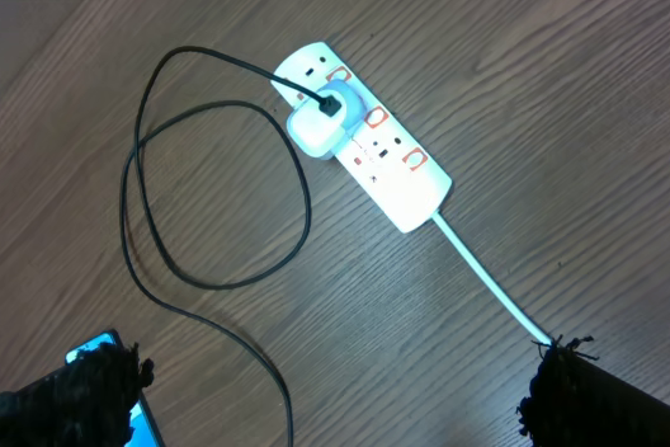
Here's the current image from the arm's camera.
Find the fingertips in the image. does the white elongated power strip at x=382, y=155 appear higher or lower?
higher
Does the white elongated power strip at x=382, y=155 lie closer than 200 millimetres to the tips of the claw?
no
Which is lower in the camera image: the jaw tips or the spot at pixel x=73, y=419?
the spot at pixel x=73, y=419
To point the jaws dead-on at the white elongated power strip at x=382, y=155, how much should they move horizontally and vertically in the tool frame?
right 37 millimetres, then down 36 millimetres
